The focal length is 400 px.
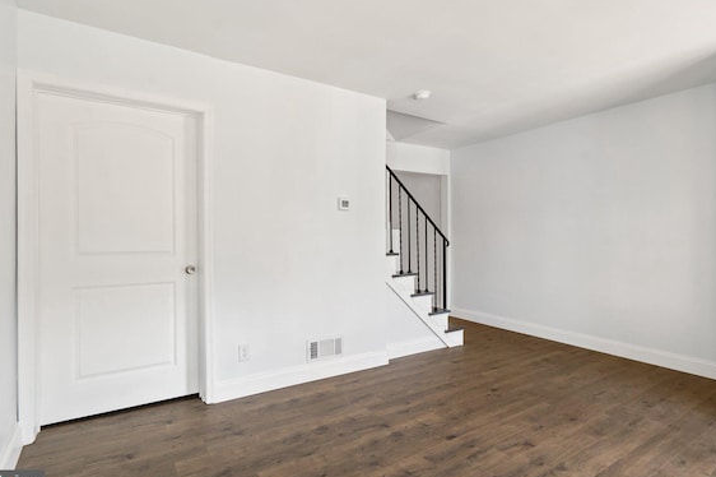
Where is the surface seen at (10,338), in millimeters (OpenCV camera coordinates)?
(-1911, 548, 2235)

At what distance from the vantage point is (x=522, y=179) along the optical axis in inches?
198

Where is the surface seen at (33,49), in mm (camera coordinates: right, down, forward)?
(-1933, -1131, 2367)

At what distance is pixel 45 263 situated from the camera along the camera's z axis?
251 centimetres

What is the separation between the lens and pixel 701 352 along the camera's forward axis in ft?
11.6

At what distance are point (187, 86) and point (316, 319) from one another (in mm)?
2069

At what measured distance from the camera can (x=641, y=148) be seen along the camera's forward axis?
388cm

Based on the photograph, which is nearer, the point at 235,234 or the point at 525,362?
the point at 235,234

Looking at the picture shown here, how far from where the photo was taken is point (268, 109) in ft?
10.3

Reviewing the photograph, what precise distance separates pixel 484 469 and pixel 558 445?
0.56m

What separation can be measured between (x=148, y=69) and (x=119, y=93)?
10.4 inches

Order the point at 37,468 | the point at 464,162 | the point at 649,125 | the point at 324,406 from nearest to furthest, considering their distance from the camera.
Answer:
the point at 37,468 < the point at 324,406 < the point at 649,125 < the point at 464,162

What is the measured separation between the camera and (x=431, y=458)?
86.9 inches

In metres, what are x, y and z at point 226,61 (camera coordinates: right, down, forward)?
(-0.99, -1.33, 2.96)

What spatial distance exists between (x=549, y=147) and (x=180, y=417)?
15.2 ft

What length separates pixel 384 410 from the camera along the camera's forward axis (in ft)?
9.27

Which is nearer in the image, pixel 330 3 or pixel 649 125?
pixel 330 3

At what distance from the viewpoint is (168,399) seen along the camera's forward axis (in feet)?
9.71

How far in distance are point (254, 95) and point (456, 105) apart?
2.04 metres

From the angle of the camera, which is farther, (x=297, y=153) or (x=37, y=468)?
(x=297, y=153)

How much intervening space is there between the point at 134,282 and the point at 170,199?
24.7 inches

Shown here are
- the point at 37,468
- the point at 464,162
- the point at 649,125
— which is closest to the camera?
the point at 37,468

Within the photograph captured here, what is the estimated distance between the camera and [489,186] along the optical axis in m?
5.45
